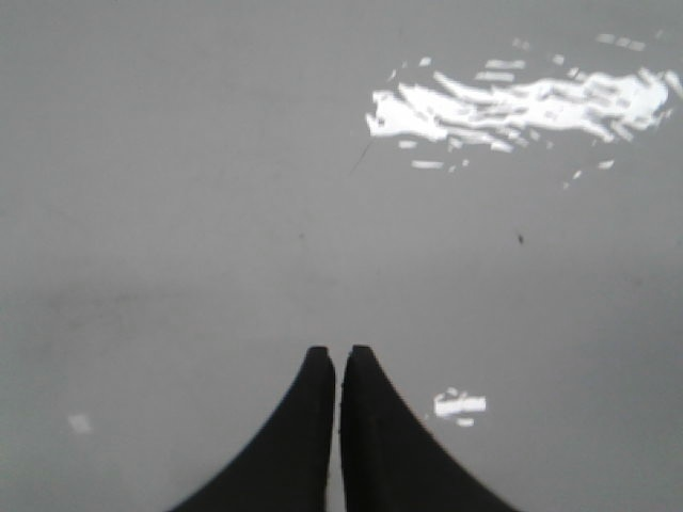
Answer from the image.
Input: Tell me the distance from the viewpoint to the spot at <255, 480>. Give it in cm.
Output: Roughly 6.6 centimetres.
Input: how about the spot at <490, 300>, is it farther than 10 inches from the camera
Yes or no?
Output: No.
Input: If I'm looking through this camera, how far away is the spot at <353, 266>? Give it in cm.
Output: Roughly 18.8 centimetres.
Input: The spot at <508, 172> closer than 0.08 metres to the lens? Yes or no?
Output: No.
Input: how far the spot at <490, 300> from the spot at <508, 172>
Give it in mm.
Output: Roughly 49 millimetres.
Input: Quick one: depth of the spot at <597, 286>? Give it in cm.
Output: Roughly 19.1 centimetres.
